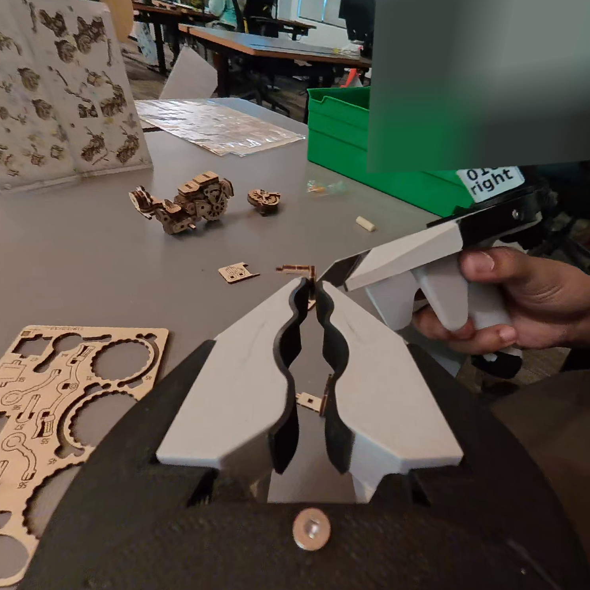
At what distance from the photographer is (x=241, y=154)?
543mm

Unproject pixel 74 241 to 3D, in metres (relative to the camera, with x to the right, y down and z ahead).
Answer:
(-0.198, -0.047, 0.309)

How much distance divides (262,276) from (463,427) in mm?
253

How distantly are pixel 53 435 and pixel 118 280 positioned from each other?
5.31 inches

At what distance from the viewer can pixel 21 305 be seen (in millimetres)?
244

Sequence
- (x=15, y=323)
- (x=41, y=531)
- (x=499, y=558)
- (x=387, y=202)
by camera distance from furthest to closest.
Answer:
1. (x=387, y=202)
2. (x=15, y=323)
3. (x=41, y=531)
4. (x=499, y=558)

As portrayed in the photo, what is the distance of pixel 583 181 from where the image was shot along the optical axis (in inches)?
57.91

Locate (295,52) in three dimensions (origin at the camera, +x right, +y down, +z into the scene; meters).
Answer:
(0.016, -1.637, 2.266)

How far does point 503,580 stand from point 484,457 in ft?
0.075

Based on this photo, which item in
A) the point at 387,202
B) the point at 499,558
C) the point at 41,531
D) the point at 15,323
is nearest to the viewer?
the point at 499,558

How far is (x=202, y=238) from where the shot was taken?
1.121ft

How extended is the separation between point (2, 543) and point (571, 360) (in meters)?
0.469

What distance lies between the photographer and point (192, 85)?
2458 mm

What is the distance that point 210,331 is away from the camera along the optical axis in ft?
0.810

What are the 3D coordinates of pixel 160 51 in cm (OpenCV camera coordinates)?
(-157.9, -289.4, 412.5)

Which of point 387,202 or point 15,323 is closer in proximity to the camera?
point 15,323

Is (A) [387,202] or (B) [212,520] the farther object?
(A) [387,202]

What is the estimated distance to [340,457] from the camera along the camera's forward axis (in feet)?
0.246

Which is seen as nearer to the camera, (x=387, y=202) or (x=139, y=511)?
(x=139, y=511)

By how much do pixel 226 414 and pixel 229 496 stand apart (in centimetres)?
1.9

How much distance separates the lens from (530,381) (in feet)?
3.604

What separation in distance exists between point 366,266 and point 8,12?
16.50 inches

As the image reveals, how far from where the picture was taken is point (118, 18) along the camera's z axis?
16.15 inches
